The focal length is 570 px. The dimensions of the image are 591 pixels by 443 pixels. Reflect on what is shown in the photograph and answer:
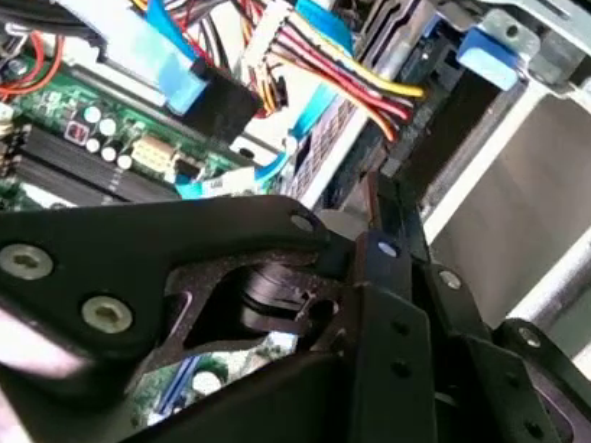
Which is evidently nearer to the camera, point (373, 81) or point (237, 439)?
point (237, 439)

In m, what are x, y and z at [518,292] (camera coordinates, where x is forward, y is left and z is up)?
(0.226, -0.091, -0.029)

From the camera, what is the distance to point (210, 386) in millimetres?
406

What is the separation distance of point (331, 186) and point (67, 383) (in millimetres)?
132

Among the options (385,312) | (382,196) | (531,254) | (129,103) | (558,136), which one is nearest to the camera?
(385,312)

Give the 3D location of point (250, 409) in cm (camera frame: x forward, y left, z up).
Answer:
(7.5, 0.6, -2.5)

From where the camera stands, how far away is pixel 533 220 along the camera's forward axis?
242 mm

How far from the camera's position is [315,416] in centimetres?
7.8

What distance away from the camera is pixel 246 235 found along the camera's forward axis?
102mm

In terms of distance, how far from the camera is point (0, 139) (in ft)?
1.033

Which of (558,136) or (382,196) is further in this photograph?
(558,136)

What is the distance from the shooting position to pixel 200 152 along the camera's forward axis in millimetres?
330

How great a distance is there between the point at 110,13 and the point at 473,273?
0.683ft

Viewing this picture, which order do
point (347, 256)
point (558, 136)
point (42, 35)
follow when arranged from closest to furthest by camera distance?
1. point (347, 256)
2. point (558, 136)
3. point (42, 35)

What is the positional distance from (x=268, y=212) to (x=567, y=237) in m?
0.146

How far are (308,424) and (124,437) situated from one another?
2.3cm

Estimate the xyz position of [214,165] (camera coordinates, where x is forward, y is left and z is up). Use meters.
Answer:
(0.332, 0.045, 0.032)

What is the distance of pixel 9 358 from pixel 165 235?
0.030 meters

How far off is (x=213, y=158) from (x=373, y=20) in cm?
12.7

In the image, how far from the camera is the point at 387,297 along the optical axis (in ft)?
0.321

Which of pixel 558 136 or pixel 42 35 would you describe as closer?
pixel 558 136

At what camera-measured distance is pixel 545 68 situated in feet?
0.526

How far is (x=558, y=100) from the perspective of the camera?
0.880 ft
